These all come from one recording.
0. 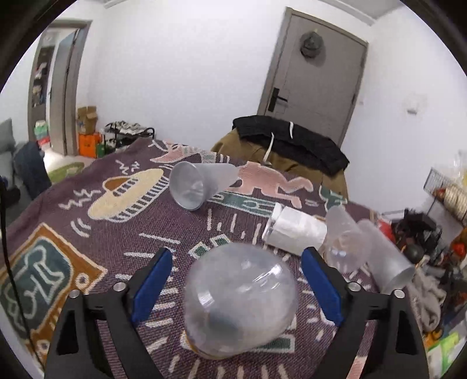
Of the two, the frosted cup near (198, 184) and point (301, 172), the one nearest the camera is the frosted cup near (198, 184).
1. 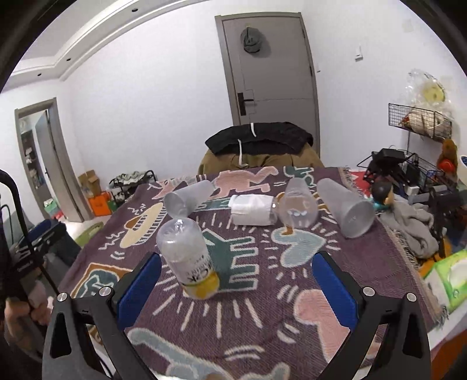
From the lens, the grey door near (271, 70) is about 1382 millimetres away.
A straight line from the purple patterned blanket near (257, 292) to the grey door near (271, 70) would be 1825 millimetres long.
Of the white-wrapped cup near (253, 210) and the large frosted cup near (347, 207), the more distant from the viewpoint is the white-wrapped cup.
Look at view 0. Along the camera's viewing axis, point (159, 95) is 1512 millimetres out.
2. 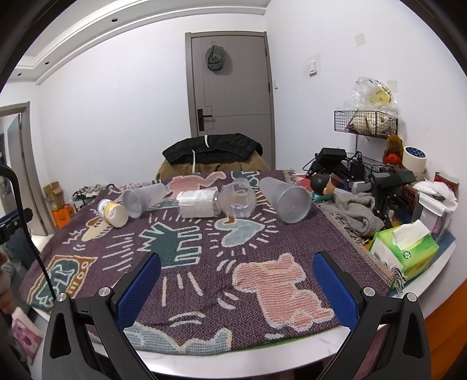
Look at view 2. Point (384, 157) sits 475 millimetres from the camera.
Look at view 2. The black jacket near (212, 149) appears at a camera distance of 849 millimetres.
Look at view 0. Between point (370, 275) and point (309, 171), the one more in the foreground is point (370, 275).
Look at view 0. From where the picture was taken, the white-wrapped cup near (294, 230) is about 254 millimetres away.
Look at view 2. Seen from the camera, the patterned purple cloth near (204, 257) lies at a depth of 312 millimetres.
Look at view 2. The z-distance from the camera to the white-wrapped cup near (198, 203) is 419 millimetres.
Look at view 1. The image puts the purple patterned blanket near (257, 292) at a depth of 255 millimetres.
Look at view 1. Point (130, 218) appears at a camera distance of 523 millimetres.
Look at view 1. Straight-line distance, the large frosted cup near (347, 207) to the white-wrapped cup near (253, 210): 194 millimetres.
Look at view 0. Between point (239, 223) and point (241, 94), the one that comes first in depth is point (239, 223).
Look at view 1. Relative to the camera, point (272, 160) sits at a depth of 766 millimetres.
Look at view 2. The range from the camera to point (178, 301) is 226 millimetres.
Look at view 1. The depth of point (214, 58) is 1343 millimetres.
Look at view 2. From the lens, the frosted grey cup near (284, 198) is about 372 millimetres away.
